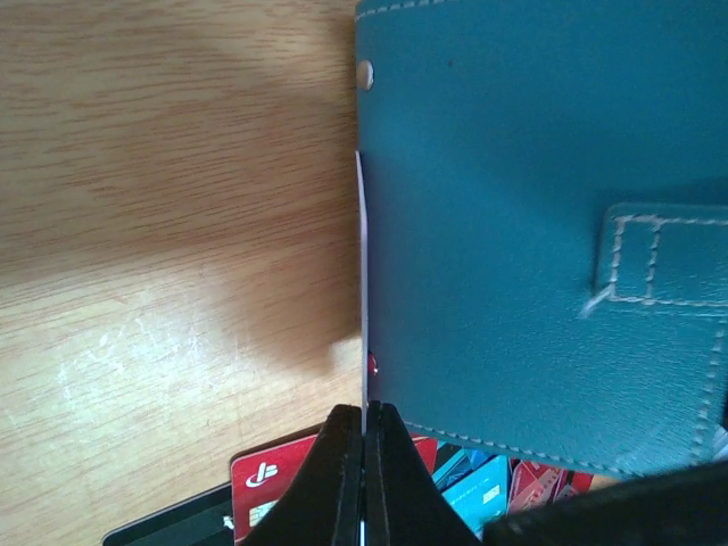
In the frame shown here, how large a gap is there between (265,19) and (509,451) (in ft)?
0.38

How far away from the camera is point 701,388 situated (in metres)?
0.09

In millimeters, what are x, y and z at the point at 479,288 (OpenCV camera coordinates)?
(27, 4, 102)

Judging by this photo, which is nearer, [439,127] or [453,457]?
[439,127]

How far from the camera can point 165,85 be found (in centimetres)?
9.2

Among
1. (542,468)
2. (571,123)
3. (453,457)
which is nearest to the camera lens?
(571,123)

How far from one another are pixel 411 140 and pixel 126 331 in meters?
0.08

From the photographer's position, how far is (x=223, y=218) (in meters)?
0.11

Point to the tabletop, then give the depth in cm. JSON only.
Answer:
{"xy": [171, 228], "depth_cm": 10.3}

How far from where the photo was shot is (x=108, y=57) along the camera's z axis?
0.09 m

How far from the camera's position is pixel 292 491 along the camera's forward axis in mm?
61

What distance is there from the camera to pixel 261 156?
10.8cm

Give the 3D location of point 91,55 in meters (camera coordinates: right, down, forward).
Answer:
(-0.051, -0.041, 0.083)

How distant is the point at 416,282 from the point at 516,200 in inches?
1.21

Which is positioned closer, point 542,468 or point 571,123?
point 571,123

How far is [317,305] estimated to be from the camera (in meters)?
0.13

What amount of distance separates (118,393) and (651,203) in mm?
127

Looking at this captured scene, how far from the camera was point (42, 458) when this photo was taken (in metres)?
0.11
